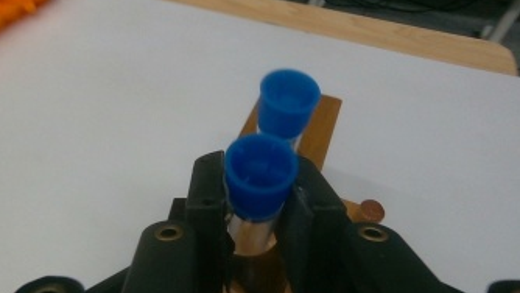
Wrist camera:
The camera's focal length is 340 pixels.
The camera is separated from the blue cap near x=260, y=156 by 8cm.
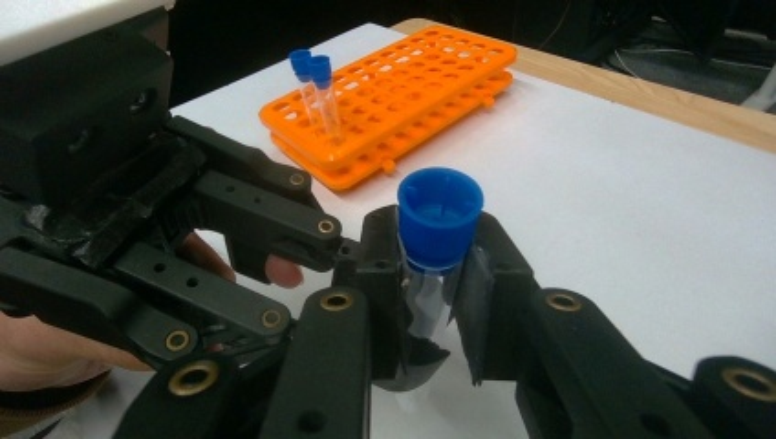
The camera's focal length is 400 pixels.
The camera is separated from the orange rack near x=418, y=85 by 37cm.
